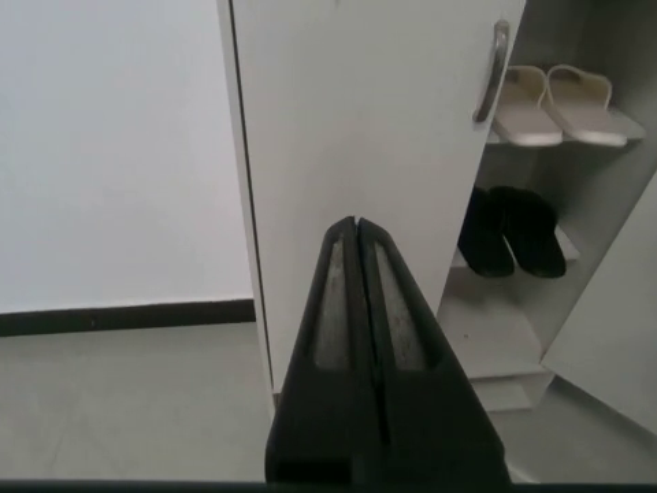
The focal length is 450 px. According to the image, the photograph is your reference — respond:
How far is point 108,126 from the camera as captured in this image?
643 mm

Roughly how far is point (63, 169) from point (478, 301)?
739 mm

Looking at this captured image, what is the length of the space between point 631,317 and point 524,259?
0.503 feet

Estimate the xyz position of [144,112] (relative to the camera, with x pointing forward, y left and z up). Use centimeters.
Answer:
(63.5, 26.4, 19.0)

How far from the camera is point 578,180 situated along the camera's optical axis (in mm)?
652

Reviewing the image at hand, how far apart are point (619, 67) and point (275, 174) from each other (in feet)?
1.529

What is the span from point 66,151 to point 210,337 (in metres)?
0.430

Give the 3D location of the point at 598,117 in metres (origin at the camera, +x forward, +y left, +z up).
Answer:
(0.520, -0.309, 0.148)

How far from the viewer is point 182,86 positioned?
0.619m

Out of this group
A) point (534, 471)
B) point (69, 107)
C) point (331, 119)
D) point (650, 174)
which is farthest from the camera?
point (534, 471)

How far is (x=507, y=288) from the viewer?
2.841 ft

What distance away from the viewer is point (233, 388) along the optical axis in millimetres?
829

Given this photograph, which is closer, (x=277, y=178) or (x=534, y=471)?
(x=277, y=178)

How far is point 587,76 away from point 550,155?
0.603 ft

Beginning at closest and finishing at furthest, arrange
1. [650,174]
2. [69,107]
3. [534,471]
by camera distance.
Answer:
[650,174], [69,107], [534,471]

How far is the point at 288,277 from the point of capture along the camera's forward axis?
50.8 centimetres

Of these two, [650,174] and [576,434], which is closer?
[650,174]

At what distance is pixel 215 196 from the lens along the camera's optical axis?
736mm

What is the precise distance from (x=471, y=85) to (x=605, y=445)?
0.729m

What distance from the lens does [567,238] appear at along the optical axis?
67.9cm

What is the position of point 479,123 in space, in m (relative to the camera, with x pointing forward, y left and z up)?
(0.419, -0.139, 0.114)

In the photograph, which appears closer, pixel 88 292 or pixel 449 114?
pixel 449 114

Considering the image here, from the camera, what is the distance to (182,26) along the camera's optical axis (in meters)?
0.571
